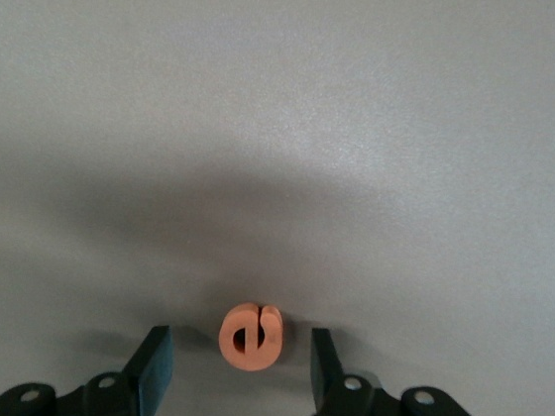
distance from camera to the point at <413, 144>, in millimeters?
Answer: 154 millimeters.
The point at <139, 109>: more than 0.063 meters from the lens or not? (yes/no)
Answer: Yes.
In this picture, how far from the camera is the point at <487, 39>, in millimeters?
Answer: 150 millimeters.
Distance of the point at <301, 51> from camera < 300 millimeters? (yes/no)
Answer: Yes.
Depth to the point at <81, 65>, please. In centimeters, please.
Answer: 15.0 centimeters.
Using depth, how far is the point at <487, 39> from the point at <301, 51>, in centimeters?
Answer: 7.2 centimeters.
